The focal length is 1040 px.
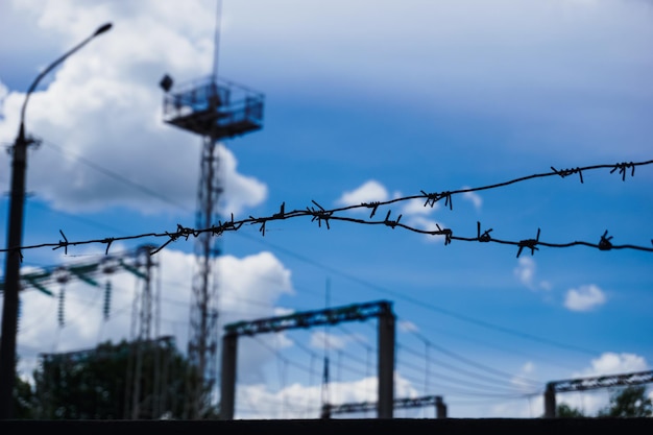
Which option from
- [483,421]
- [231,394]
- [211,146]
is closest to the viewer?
[483,421]

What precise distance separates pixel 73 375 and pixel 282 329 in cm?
3613

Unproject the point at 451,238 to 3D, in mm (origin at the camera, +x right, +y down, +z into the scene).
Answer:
(774, 130, 6465)

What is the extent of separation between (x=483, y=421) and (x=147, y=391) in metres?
65.6

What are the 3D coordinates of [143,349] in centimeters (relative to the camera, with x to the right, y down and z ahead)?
(-898, 650, 5106)

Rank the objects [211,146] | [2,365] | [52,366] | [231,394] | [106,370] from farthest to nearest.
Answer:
[106,370] → [52,366] → [211,146] → [231,394] → [2,365]

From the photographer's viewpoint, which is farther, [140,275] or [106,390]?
[106,390]

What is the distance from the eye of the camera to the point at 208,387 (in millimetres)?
45625

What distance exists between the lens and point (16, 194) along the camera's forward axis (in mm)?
16500

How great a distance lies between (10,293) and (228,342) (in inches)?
951

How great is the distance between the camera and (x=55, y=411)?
6894cm

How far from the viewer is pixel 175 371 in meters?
73.0

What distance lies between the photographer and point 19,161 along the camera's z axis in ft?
55.2

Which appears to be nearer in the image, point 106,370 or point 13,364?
point 13,364

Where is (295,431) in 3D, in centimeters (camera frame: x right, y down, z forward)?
(-20, 140, 682)

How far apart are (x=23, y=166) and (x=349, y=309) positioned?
19740mm

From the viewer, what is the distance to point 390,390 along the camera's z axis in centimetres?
3219

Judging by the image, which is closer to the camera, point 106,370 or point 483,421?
point 483,421

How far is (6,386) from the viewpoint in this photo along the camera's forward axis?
49.5 ft

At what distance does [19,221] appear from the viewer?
16.2 metres

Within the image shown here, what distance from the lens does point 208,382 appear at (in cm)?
4547

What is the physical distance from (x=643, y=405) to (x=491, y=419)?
44615 mm

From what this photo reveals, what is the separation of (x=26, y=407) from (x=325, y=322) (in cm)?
3852
